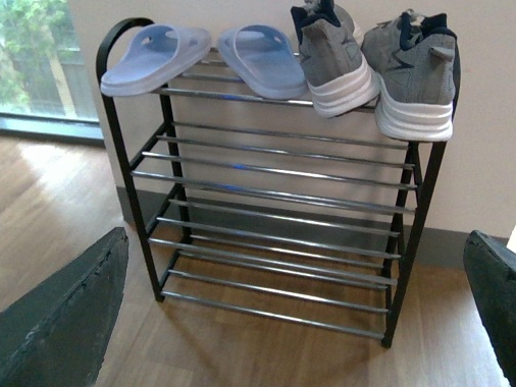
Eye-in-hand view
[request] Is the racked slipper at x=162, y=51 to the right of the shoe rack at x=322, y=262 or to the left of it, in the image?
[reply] left
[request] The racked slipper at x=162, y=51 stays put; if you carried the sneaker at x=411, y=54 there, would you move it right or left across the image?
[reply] left
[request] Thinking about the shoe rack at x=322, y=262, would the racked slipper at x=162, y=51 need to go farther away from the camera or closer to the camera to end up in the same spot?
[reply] farther
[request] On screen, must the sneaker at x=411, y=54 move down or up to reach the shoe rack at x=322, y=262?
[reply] down
